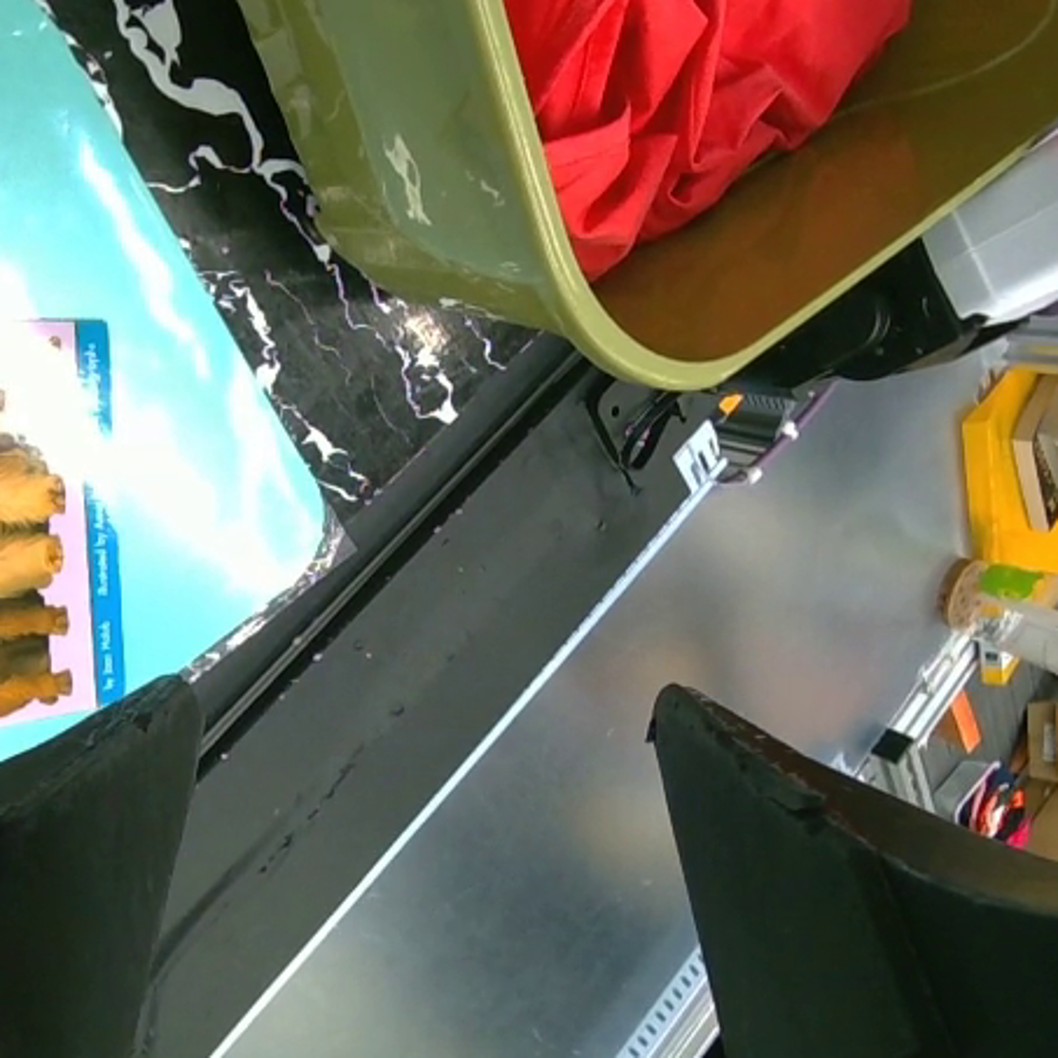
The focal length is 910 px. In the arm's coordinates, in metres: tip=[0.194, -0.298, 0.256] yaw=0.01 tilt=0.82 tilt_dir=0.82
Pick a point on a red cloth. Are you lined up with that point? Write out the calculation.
Red cloth: at (659, 94)
Where the gripper would land if lowered straight down: (49, 456)
Offset right in the picture ≈ 0.204 m
Offset up in the picture ≈ 0.131 m
Picture right, in the arm's axes = (cos(yaw), sin(yaw)) = (cos(0.01), sin(0.01)) = (1.000, 0.010)
Picture up, in the arm's axes = (-sin(yaw), cos(yaw)) = (-0.010, 1.000)
Move = offset right * picture right + offset up * picture up = 0.204 * (1.000, 0.010) + 0.131 * (-0.010, 1.000) = (0.203, 0.133) m
New position = tip + move = (0.194, -0.298) + (0.203, 0.133) = (0.397, -0.165) m
Distance to move = sqrt(0.203^2 + 0.133^2) = 0.243 m
Lined up (within 0.02 m)? 0.243 >= 0.02, so no
